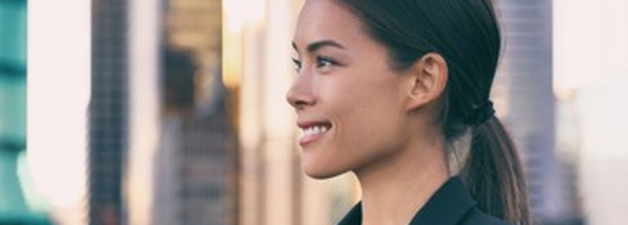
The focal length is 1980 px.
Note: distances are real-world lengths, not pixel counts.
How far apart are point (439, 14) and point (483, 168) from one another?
398 mm

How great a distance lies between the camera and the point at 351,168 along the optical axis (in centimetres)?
351

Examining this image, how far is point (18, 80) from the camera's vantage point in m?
71.4

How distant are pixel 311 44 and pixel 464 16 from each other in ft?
0.95

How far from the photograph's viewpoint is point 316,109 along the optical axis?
3.52m

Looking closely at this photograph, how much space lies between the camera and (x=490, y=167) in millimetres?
3639

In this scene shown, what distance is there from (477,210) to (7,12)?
220ft

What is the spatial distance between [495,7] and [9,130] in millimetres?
65549

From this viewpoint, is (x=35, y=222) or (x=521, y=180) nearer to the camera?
(x=521, y=180)

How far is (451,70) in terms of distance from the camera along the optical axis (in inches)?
135

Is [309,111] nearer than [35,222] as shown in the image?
Yes

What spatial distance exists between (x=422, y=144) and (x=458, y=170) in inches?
4.3

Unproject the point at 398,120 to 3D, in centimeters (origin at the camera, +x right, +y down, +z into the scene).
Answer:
(15, 1, 350)

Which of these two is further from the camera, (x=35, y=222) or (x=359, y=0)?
(x=35, y=222)

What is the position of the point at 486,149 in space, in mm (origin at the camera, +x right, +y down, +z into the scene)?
(315, 68, 3635)

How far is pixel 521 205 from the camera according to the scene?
3.63 meters

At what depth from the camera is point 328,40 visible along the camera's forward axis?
349 centimetres

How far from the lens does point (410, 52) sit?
3421mm

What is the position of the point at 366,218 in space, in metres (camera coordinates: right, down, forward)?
(0.10, 0.19, 3.59)

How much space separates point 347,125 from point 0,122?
6355 centimetres

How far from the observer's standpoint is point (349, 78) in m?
3.50
